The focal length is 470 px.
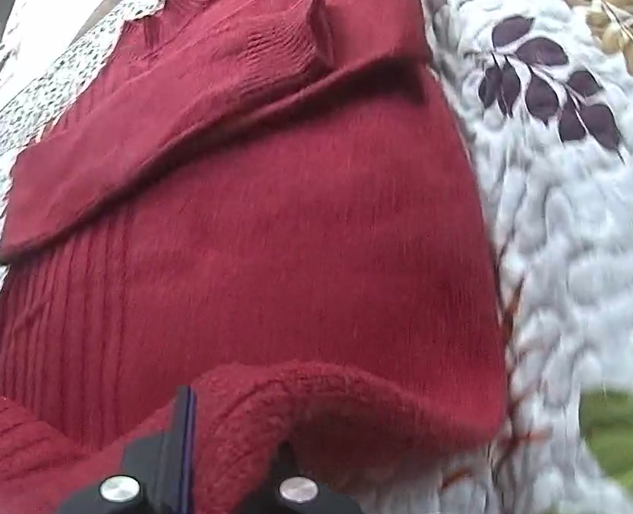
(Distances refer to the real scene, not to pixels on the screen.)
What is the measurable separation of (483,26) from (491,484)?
21.9 cm

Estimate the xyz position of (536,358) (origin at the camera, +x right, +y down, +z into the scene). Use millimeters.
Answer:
(94, 40, 178)

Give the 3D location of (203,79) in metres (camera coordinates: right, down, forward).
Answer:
(-0.079, -0.135, 0.327)

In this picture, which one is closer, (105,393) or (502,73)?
(502,73)

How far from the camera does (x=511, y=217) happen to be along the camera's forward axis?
0.195m

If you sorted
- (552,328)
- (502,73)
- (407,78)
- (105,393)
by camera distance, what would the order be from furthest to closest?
1. (105,393)
2. (407,78)
3. (502,73)
4. (552,328)

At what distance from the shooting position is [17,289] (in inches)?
16.04

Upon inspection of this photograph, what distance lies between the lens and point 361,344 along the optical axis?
220mm

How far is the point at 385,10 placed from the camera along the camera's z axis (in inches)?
10.11

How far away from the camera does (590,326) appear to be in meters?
0.162

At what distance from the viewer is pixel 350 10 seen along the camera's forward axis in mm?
280

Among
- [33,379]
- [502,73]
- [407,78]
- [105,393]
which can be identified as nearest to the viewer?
[502,73]

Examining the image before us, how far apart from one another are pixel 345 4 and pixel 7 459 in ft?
1.211

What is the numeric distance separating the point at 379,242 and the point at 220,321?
0.105 m

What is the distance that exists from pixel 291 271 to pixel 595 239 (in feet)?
0.510

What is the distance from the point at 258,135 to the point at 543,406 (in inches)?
8.96

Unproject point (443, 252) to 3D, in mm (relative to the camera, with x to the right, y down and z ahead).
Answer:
(59, -2, 210)

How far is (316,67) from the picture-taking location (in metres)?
0.274

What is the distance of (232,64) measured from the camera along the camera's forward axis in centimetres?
31.7

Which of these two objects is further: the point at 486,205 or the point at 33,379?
the point at 33,379

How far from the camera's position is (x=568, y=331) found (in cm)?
16.8

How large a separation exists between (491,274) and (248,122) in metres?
0.180
